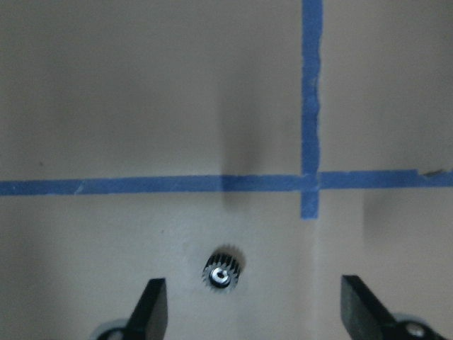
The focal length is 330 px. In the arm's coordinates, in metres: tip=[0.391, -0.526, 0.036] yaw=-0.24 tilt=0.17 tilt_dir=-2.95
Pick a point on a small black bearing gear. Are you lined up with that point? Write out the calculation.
Small black bearing gear: pixel (222, 270)
Going straight down, the gripper lands at: (257, 253)
Error right in the picture ≈ -0.021 m
Error up in the picture ≈ -0.010 m
Picture right, in the arm's axes = (cos(yaw), sin(yaw)) = (cos(-0.24), sin(-0.24)) = (0.971, -0.238)
Picture up, in the arm's axes = (-sin(yaw), cos(yaw)) = (0.238, 0.971)
Move = error right × picture right + error up × picture up = -0.021 × (0.971, -0.238) + (-0.010) × (0.238, 0.971) = (-0.023, -0.005) m
New position = tip + move = (0.391, -0.526) + (-0.023, -0.005) = (0.368, -0.531) m
Distance to move = √((-0.023)² + (-0.005)²) = 0.024 m
Lined up (within 0.02 m)? 0.024 ≥ 0.02, so no
